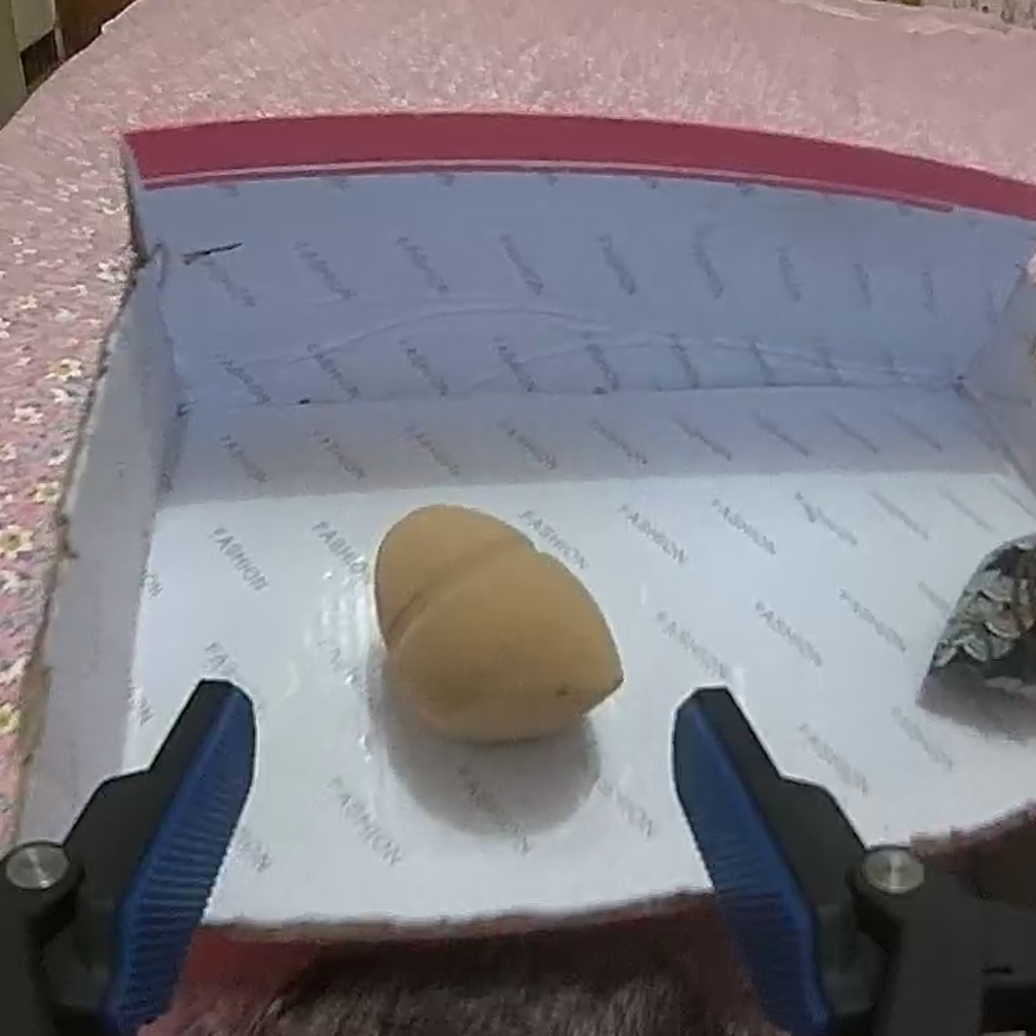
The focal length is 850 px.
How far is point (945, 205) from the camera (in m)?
0.21
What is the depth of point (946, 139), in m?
0.54
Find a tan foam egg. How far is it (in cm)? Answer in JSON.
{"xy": [496, 644], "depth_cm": 15.6}
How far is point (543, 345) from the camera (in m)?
0.25
